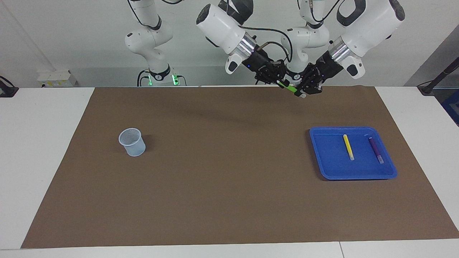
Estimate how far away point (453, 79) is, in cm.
244.3
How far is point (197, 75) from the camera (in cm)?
198.1
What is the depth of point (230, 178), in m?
0.927
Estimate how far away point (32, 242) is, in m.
0.775
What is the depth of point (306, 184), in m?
0.918
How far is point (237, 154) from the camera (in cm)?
99.1
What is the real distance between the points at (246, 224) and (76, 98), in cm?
107.6
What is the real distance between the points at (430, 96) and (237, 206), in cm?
126.7
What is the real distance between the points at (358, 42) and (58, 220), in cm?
115.2
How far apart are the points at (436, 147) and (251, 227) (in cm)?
96.6
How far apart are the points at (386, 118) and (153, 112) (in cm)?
119.8
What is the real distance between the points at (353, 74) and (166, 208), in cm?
78.2
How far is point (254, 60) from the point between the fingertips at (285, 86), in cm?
16.6
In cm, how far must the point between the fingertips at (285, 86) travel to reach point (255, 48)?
18.2
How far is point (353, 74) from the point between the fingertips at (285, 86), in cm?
21.3
